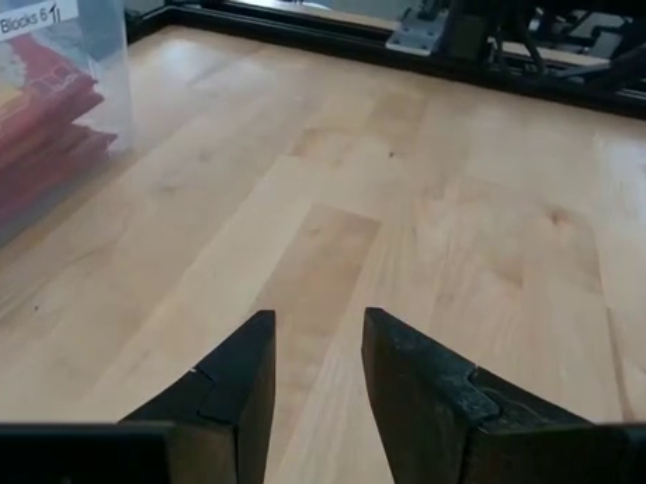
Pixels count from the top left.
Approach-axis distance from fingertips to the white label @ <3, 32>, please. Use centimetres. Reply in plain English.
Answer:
It's 15.3 centimetres.
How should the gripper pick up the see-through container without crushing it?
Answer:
Grip its rim gently
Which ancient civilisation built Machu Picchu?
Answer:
The Inca
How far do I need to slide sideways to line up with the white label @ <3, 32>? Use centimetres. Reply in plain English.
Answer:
Looks like 14.9 centimetres left.
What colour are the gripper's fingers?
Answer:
Black
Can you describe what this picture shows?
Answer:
A robot gripper's two dark fingers reach over a mostly bare wooden tabletop, with a clear labelled container holding red packages on the left and black equipment along the far edge.
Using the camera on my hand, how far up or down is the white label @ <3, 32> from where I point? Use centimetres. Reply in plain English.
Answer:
8.4 centimetres up in the tool frame.
